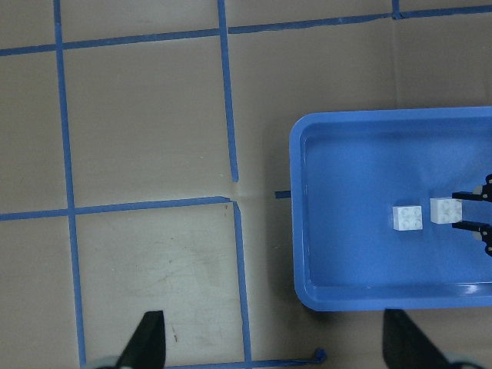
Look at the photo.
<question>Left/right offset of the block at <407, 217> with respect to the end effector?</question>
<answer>20.1 centimeters right</answer>
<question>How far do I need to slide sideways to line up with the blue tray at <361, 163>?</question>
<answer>14.6 centimeters right</answer>
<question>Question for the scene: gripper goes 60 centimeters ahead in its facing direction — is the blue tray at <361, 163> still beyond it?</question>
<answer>No</answer>
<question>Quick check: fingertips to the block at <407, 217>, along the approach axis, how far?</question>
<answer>32.4 centimeters</answer>
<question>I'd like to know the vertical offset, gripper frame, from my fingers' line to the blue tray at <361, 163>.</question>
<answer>5.0 centimeters up</answer>
